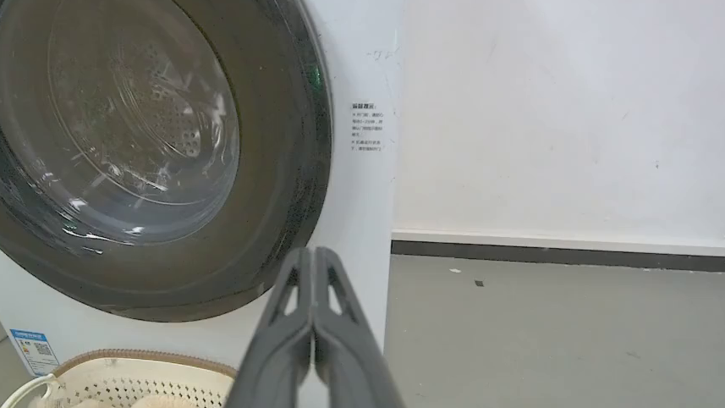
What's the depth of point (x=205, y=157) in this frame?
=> Approximately 479 mm.
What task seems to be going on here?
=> The gripper seems to be set up for doing laundry, such as moving items between the basket and the machine.
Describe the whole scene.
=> A white front-loading washing machine with a closed round door stands on a grey floor, with a plain white wall to its right. A cream basket with small holes and a brown rim sits in front of the machine at the lower left. A grey two-fingered gripper reaches in from the bottom of the view.
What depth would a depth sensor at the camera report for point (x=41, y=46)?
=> Approximately 420 mm.
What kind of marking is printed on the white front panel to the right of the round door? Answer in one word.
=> Text
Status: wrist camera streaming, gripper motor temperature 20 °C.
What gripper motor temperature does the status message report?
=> 20 °C
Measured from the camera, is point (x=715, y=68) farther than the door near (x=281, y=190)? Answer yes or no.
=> Yes.
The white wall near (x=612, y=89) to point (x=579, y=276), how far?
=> Approximately 408 mm.
